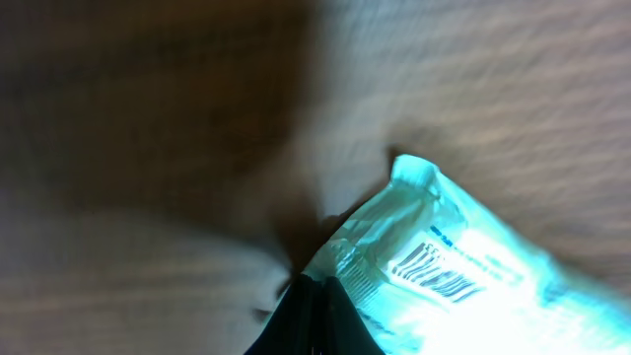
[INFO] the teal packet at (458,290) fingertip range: 4.7cm
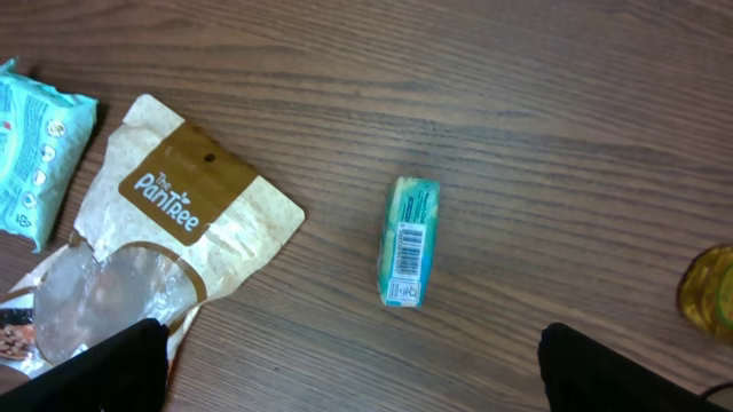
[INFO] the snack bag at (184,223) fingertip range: 19.0cm
